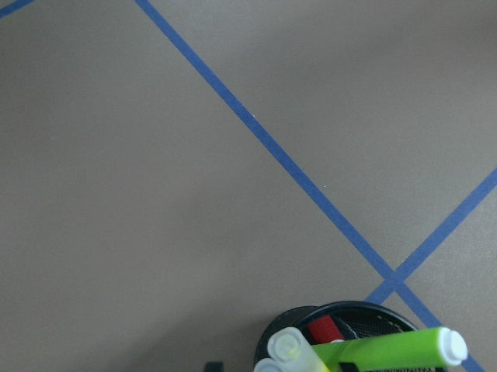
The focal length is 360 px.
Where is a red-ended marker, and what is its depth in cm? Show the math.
Pixel: (323, 329)
Opposite edges: (313, 339), (335, 326)
Size in the image = √((335 − 313)² + (339 − 326)²) = 26 px
Real size ≈ 1.7 cm
Depth = focal length × real size / size in the image = 360 × 1.7 / 26 = 23.5 cm
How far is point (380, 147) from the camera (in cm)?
30.3
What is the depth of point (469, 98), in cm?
32.2
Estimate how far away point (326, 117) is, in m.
0.310
